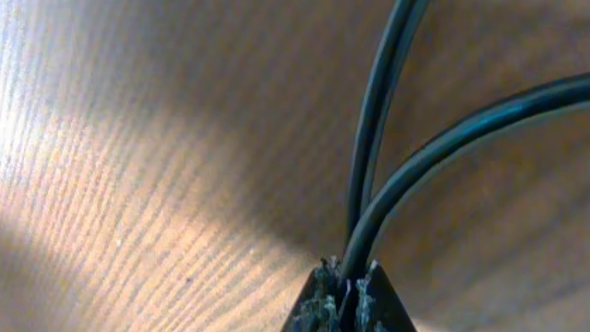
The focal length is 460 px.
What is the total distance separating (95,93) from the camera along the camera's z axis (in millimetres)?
135

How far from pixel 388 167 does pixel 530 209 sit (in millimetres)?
27

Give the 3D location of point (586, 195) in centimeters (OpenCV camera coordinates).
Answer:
(4.7, 0.5, 7.0)

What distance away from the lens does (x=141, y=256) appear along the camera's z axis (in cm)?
15.4

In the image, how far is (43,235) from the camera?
0.191 meters

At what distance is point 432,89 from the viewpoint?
0.078 m

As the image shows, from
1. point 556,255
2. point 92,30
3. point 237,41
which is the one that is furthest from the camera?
point 92,30

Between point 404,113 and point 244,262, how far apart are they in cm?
6.5

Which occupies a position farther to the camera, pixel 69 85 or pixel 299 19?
pixel 69 85

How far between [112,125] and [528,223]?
112 millimetres

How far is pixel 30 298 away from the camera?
0.738ft

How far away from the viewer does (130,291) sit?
0.550ft

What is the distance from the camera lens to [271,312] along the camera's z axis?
0.128 metres

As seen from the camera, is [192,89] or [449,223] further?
[192,89]

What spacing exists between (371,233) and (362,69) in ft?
0.107

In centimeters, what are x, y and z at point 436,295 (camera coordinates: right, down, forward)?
(3.0, 2.7, 9.5)

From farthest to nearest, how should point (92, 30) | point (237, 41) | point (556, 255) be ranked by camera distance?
point (92, 30) → point (237, 41) → point (556, 255)

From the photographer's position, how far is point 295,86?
9.5cm

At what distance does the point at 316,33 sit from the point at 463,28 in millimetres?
28

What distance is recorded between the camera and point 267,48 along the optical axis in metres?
0.095

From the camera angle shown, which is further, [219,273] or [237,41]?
[219,273]

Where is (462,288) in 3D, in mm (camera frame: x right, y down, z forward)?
(34, 25, 91)
